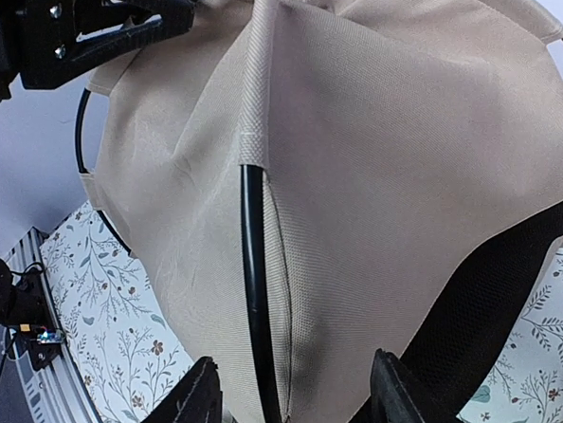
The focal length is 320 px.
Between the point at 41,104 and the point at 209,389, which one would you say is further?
the point at 41,104

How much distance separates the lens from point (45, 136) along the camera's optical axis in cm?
49.5

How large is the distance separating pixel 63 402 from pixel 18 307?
0.521ft

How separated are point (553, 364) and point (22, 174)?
2.922ft

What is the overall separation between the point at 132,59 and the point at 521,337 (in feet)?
1.45

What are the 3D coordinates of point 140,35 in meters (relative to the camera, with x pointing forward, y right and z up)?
(0.124, -0.065, 0.080)

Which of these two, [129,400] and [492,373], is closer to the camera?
[492,373]

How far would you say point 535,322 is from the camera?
0.27 meters

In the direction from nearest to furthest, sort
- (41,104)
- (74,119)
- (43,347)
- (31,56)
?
(31,56) → (43,347) → (41,104) → (74,119)

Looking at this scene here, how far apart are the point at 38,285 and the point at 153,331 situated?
0.922 feet

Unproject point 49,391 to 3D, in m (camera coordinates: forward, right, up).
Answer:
(0.348, -0.350, -0.270)

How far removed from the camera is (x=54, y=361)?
0.38 m

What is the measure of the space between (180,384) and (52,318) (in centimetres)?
50.6

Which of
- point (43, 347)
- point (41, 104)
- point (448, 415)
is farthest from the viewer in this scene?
point (41, 104)

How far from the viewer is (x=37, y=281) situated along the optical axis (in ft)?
1.52

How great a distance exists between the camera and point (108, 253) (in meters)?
0.47

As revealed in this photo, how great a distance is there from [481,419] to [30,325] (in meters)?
0.62

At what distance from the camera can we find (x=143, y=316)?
15.50 inches

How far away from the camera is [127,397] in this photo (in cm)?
33.1

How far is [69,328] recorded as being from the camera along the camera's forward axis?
404 mm

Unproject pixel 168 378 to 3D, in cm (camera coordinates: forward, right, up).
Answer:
(33.9, -13.8, -20.2)

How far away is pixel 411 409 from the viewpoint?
6.0 centimetres

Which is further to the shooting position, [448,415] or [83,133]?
[83,133]
